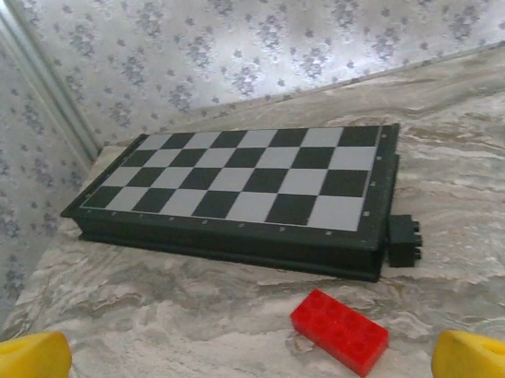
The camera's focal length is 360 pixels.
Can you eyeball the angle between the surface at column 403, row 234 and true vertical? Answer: 85°
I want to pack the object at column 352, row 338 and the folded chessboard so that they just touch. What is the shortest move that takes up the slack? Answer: 3.0 cm
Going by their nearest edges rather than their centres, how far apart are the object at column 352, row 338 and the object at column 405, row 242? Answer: 6.1 cm
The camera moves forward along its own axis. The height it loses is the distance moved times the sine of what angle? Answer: 36°
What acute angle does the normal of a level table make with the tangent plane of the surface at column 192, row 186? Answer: 90°
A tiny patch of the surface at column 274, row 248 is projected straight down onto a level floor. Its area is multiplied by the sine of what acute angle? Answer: 1°
